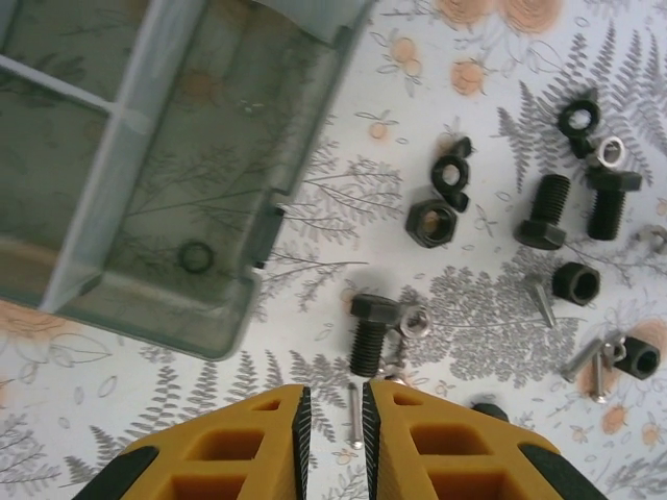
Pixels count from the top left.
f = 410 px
Q: Determine whether the organiser box at (x=156, y=318) is located at a distance greater than 90 millimetres from the camera. Answer yes or no.
A: Yes.
Q: Which is nearer to the camera, would you say: pixel (x=152, y=155) or pixel (x=607, y=26)?
A: Pixel (x=152, y=155).
Q: Depth to pixel (x=109, y=281), please. [mm]
A: About 191 millimetres.
Q: I want to know how far pixel (x=522, y=484) is from the camera. [mm]
A: About 53 millimetres.
